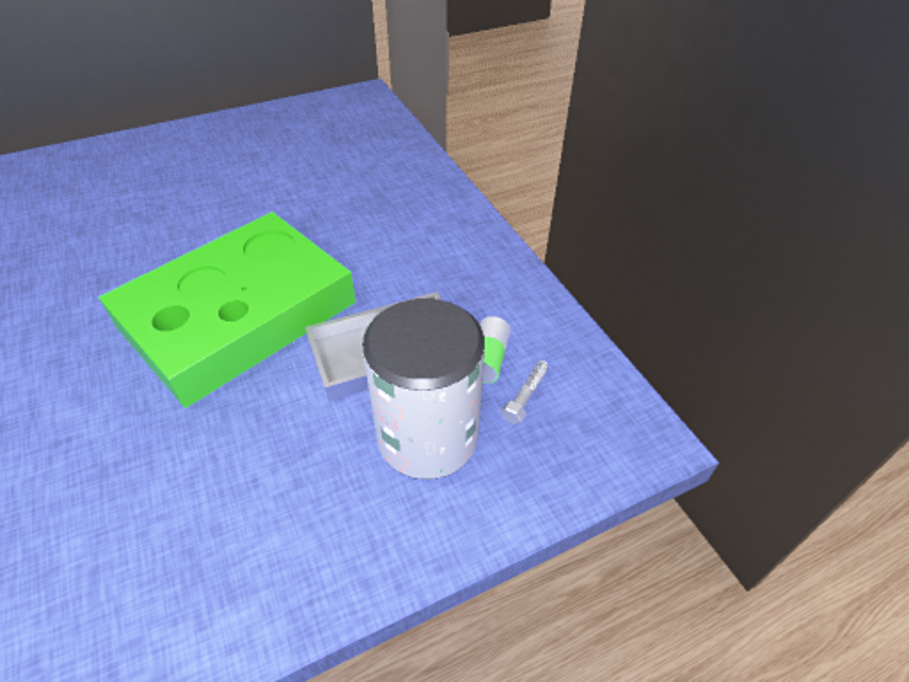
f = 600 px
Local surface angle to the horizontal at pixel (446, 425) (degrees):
90 deg
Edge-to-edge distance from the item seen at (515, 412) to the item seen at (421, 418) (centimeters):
1.9cm
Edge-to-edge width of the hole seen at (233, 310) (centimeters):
2.4cm
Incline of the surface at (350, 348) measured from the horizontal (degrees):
0 deg
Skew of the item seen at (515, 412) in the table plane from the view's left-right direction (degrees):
60 deg
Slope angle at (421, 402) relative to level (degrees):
90 deg
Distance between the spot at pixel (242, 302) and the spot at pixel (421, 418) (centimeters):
21.1cm
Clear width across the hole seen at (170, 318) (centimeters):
2.8cm
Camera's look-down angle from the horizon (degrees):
48 deg
